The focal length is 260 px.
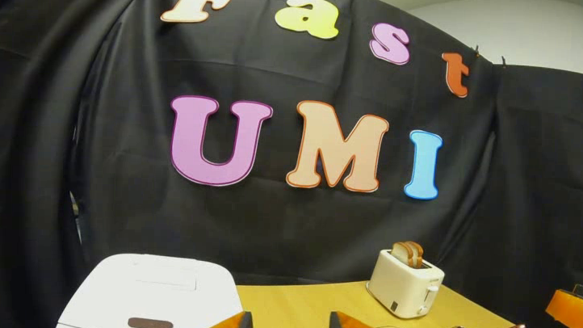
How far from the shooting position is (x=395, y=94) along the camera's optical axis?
2.767 ft

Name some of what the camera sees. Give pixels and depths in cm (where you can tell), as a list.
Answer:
- wooden table [279,310]: 55.3 cm
- white toaster [406,281]: 54.8 cm
- brown oval button [150,323]

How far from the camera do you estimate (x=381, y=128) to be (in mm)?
836

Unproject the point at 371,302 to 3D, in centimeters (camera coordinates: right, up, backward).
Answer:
(24.1, -45.6, -63.1)

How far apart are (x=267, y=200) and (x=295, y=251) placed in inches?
8.66

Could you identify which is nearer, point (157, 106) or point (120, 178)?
point (120, 178)

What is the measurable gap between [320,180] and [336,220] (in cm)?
16.6

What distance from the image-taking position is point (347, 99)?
2.646 feet

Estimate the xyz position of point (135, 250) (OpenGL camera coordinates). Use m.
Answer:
(-0.474, -0.275, -0.629)

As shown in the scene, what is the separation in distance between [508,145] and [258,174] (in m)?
0.93

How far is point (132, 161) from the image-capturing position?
63.7 cm

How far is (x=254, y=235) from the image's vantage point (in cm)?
77.4

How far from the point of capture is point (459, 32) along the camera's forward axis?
2.610 ft

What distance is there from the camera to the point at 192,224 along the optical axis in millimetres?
715

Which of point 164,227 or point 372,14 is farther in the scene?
point 372,14

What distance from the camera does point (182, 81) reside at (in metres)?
0.69

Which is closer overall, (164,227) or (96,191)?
(96,191)

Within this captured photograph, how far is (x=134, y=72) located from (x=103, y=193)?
16.33 inches
